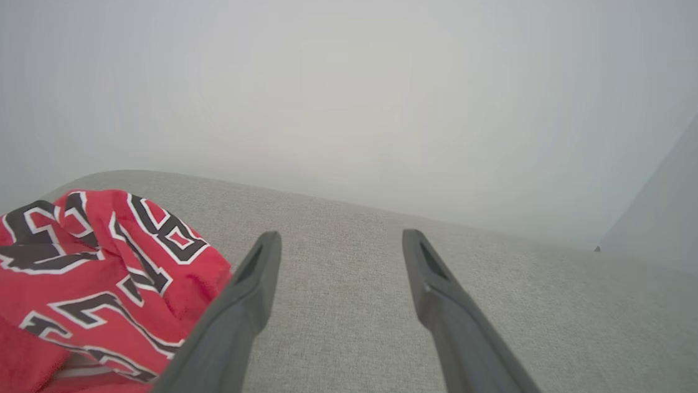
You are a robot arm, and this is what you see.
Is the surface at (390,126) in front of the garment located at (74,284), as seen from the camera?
No.
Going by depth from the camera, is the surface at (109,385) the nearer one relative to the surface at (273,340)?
Yes.
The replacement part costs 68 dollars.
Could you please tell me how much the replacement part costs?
68 dollars
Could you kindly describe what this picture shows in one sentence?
A gripper reaches over a grey textured surface, with a crumpled red cloth bearing black and white lettering at the left and a pale wall behind.
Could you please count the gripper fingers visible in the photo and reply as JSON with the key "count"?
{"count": 2}
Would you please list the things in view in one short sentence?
In view are a patterned cloth, gripper fingers, a grey surface and a pale wall.
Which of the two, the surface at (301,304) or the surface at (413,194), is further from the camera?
The surface at (413,194).
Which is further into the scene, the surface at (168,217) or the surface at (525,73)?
The surface at (525,73).
